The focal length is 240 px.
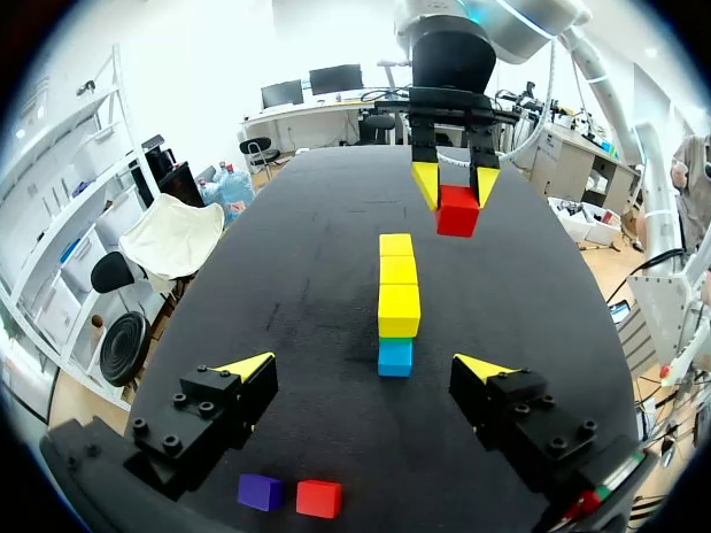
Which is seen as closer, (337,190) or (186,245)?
(337,190)

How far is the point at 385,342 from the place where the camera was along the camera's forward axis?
0.21 m

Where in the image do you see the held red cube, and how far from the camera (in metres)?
(457, 214), 0.169 metres

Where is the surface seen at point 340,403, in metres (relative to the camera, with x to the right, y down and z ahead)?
(-0.015, 0.132, 0.205)

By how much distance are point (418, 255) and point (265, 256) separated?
0.774 feet

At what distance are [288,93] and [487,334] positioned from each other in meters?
3.35

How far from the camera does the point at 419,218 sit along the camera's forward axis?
0.40 meters

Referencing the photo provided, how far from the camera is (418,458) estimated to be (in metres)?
0.16

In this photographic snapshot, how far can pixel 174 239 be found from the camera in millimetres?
1115

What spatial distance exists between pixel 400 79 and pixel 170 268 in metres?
2.88

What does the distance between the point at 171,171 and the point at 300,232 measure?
5.132 feet

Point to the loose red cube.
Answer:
(318, 497)

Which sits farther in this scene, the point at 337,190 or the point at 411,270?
the point at 337,190

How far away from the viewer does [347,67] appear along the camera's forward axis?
212.0cm

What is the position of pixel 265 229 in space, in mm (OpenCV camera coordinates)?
(-167, -70, 425)

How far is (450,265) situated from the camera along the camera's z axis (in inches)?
12.42

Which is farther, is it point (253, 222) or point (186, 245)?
point (186, 245)

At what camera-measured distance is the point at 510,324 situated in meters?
0.24

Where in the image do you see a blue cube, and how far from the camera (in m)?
(395, 357), 0.203 m

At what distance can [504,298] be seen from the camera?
26.6 cm
